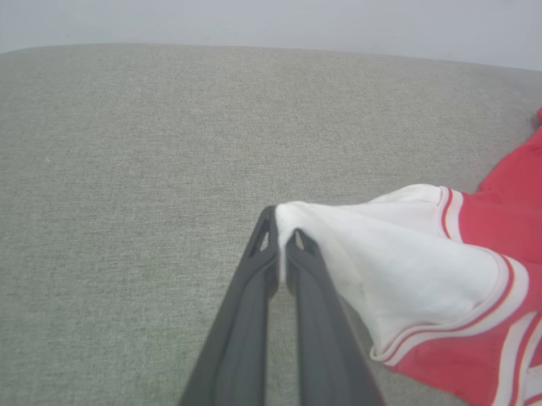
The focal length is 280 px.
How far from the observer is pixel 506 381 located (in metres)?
0.140

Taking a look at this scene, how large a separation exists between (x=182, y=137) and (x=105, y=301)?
140 millimetres

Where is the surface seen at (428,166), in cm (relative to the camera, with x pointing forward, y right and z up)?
(23.6, 14.1, 3.3)

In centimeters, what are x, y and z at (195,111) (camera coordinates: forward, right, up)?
(26.8, -7.3, 8.8)

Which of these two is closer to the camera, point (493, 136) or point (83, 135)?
point (83, 135)

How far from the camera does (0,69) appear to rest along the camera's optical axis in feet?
1.055

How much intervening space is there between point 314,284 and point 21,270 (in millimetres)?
192

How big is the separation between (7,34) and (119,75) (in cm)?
46.2

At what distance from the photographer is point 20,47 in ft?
1.817

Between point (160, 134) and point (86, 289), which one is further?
point (160, 134)

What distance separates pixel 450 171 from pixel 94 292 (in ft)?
0.929

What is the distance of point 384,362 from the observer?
0.476 ft

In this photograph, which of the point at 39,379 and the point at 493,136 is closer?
the point at 39,379

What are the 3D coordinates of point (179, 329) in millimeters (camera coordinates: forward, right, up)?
(158, -51, -70)

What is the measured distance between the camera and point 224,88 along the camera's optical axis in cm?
29.8

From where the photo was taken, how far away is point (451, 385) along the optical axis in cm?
14.5

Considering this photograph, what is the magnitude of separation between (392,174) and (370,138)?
0.046m

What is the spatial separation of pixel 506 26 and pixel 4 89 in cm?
92.1

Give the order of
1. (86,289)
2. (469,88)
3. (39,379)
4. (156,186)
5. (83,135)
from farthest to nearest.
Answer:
(469,88) → (83,135) → (156,186) → (86,289) → (39,379)

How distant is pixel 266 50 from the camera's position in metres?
0.389

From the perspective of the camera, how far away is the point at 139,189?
20.8 centimetres

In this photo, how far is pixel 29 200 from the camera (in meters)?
0.199

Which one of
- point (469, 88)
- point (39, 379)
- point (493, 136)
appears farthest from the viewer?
point (469, 88)
